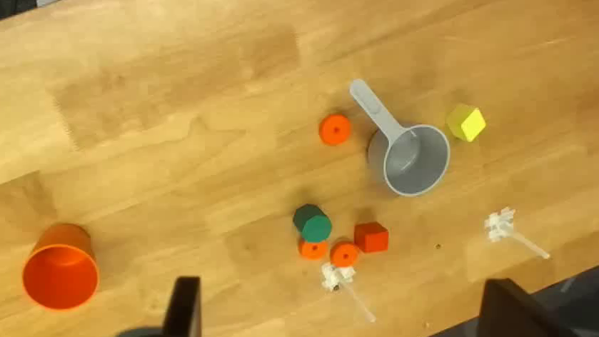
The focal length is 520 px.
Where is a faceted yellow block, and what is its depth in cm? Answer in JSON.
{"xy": [465, 122], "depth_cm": 63.9}
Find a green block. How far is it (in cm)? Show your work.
Pixel: (310, 220)
Edges: (302, 206), (322, 241)
Size in the image = √((322 - 302)² + (241 - 206)²) = 40 px
Physical size ≈ 4.9 cm
Depth = focal length × physical size / size in the image = 520 × 4.9 / 40 = 63.7 cm
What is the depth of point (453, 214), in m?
0.729
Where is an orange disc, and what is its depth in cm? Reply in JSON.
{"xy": [335, 123], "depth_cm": 62.1}
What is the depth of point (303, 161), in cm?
64.2
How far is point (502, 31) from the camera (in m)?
0.636
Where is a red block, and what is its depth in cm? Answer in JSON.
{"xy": [370, 234], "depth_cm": 66.7}
